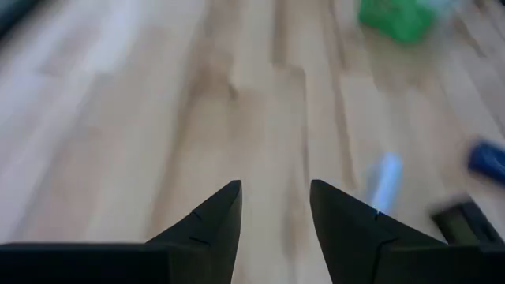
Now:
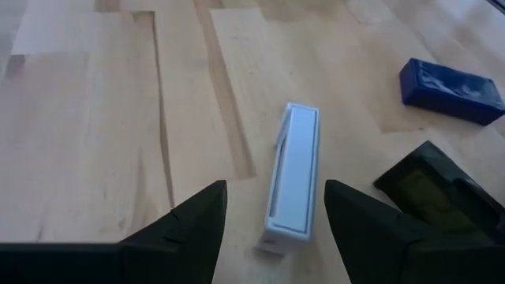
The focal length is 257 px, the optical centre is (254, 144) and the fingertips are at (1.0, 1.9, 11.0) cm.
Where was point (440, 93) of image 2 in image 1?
[495, 170]
